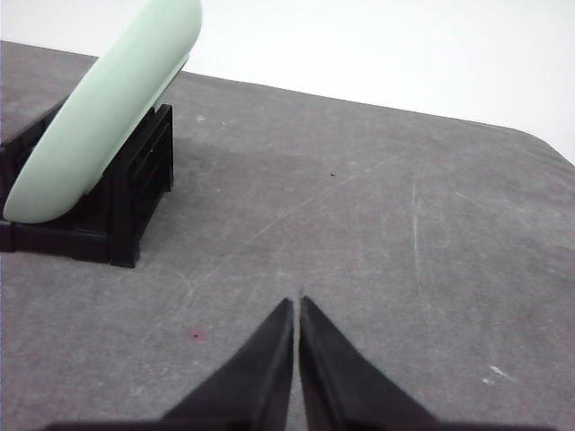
> Which lies at the greater depth: pixel (183, 350) or the green plate at (108, 117)?
pixel (183, 350)
> Which lies at the greater depth: pixel (290, 194) or pixel (331, 247)?
pixel (290, 194)
> Which lies at the greater depth: pixel (418, 347) or pixel (471, 271)?
pixel (471, 271)
> Which lies at the greater depth: pixel (237, 353) or pixel (284, 225)?
pixel (284, 225)
> Measure how far pixel (471, 271) and the green plate at (108, 117) are from each other. (Unit: cm) A rough figure will do.
approx. 30 cm
> In the actual world, pixel (237, 353) is how far from pixel (183, 350) in cm? A rough figure will do.
approx. 17 cm
> For the log: distance between pixel (290, 194) and pixel (284, 225) in cm? A rough figure will do.
approx. 6 cm
